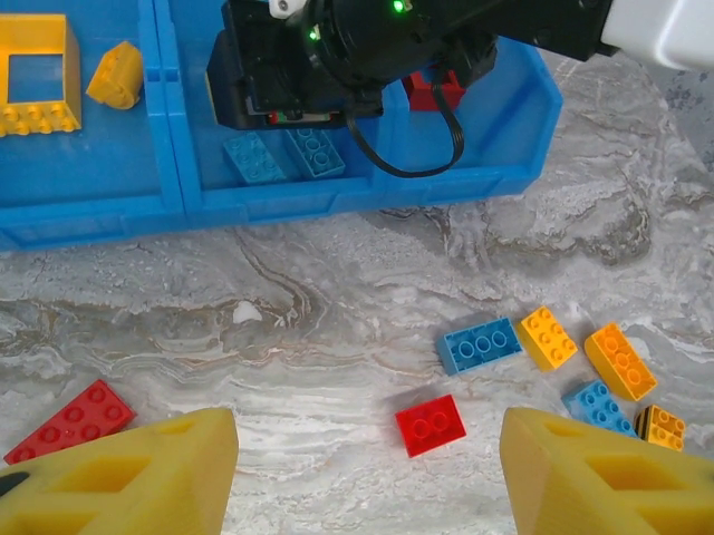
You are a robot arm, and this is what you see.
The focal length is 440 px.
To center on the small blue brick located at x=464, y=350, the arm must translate right.
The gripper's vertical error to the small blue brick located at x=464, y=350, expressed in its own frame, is 14.2 cm down.
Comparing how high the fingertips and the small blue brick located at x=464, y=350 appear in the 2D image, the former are lower.
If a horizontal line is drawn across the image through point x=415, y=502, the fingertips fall above it.
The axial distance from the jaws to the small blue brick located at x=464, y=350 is 22.5 cm.
